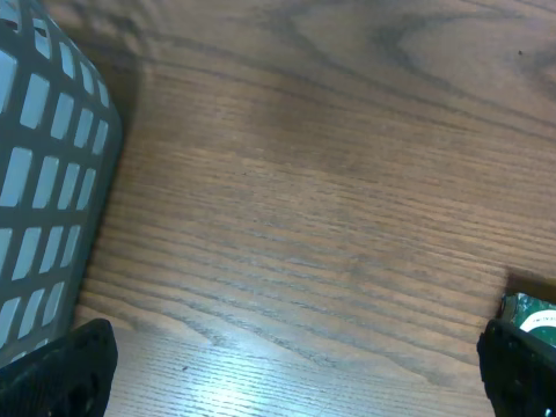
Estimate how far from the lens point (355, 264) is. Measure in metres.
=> 0.277 m
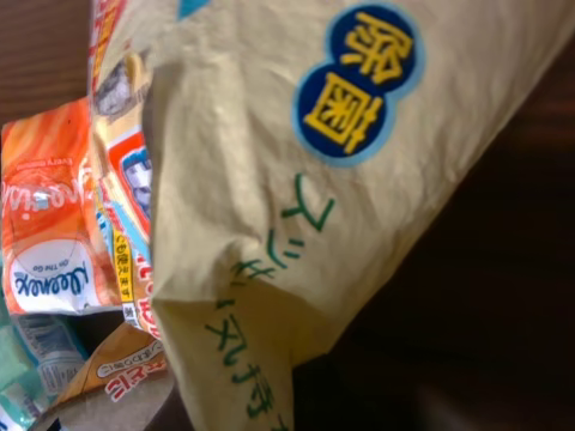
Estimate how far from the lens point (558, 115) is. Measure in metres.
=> 0.101 m
